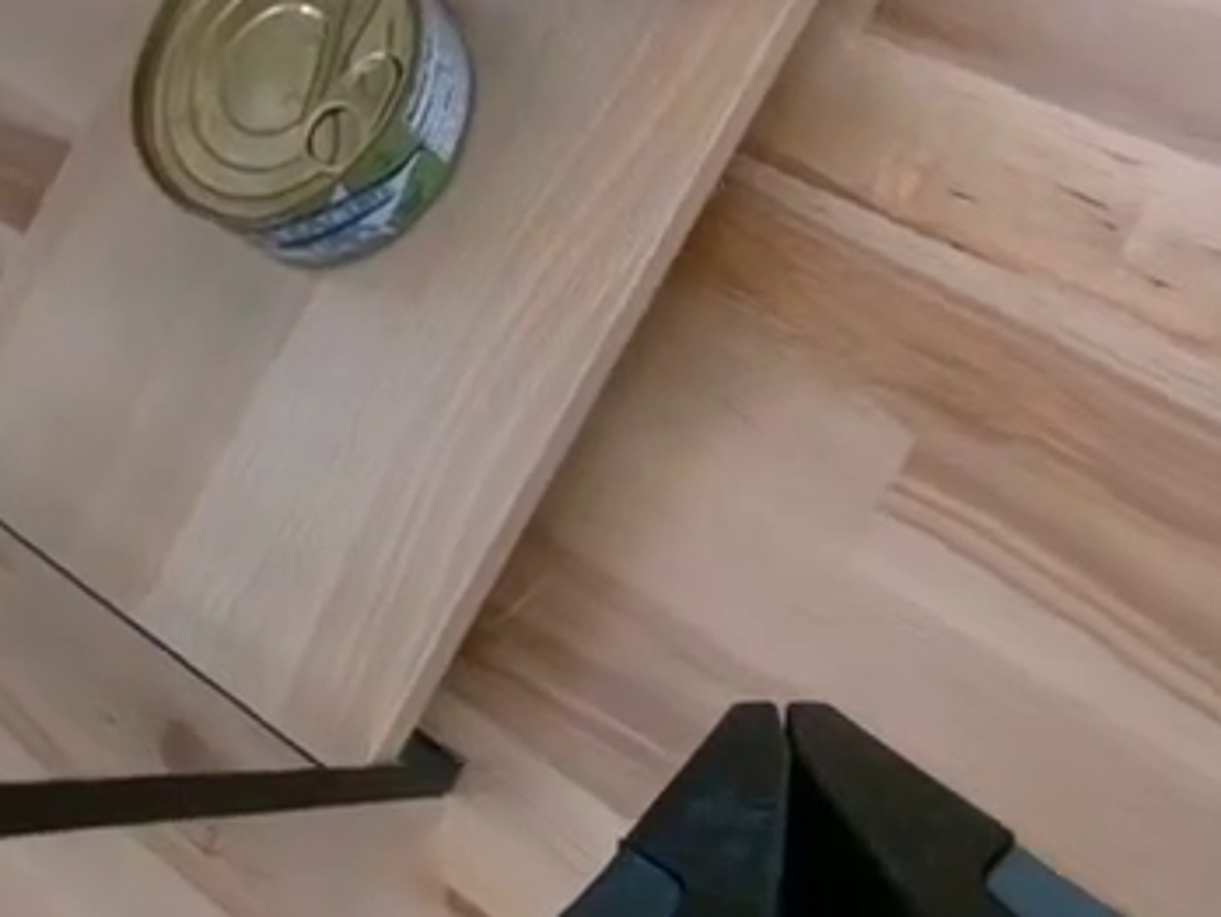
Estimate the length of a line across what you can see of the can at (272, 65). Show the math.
Physical size ≈ 8.7 cm
Endpoints: (162, 6), (454, 164)
Size in pixels = √((454 - 162)² + (164 - 6)²) = 332 px
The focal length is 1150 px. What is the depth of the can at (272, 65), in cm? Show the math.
Distance = focal length × physical size / size in pixels = 1150 × 8.7 / 332 = 30.1 cm
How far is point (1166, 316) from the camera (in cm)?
28.5
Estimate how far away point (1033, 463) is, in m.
0.289
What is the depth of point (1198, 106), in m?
0.291
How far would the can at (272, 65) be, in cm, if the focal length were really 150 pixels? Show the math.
Distance = focal length × physical size / size in pixels = 150 × 8.7 / 332 = 3.9 cm
